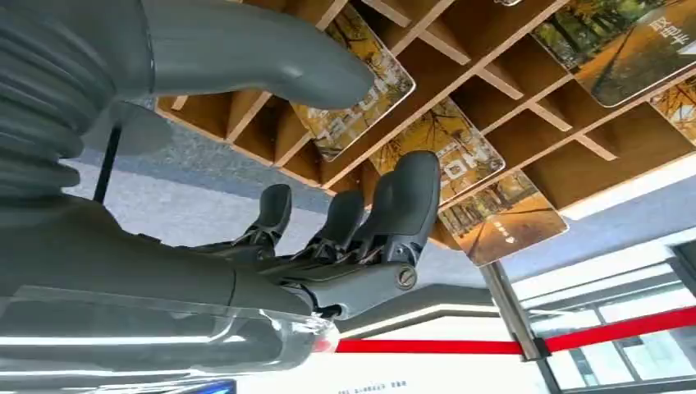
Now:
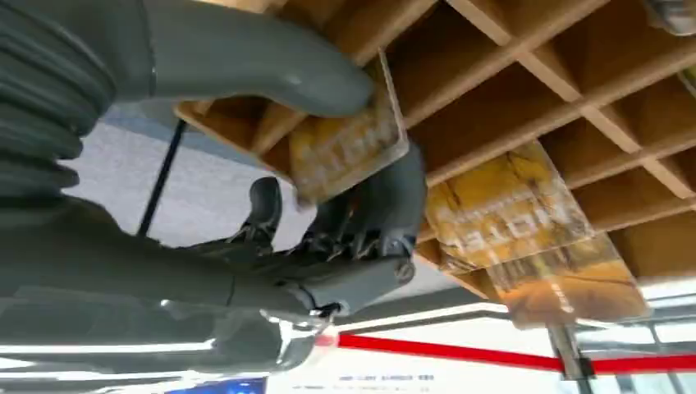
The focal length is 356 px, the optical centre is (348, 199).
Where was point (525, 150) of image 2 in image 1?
[445, 110]
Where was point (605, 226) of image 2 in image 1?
[517, 162]
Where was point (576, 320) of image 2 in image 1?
[516, 249]
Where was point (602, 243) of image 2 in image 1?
[523, 181]
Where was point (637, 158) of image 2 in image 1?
[522, 102]
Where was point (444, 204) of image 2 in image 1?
[393, 170]
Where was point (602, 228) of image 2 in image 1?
[515, 164]
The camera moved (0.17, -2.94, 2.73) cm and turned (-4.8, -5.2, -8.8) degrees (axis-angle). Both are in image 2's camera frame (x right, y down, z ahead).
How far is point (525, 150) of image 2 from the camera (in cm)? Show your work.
Same point in image 1: (445, 110)
Lens distortion: small
Without the rotation = (445, 110) rotated by (4.8, 5.2, 8.8) degrees = (499, 94)
Disparity in y = 94 − 150 = -56 px
Pixels from centre = 94 − 199 = -105 px
Depth = (focal length × move down − pixels from centre × move ahead) ÷ disparity = (356 × (-2.94) − (-105) × 2.73) ÷ (-56) = (-1046.64 − (-286.65)) ÷ (-56) = -759.99 ÷ (-56) = 13.6 cm
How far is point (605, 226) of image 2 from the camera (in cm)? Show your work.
Same point in image 1: (517, 162)
Lens distortion: small
Without the rotation = (517, 162) rotated by (4.8, 5.2, 8.8) degrees = (567, 160)
Disparity in y = 160 − 226 = -66 px
Pixels from centre = 160 − 199 = -39 px
Depth = (focal length × move down − pixels from centre × move ahead) ÷ disparity = (356 × (-2.94) − (-39) × 2.73) ÷ (-66) = (-1046.64 − (-106.47)) ÷ (-66) = -940.17 ÷ (-66) = 14.2 cm
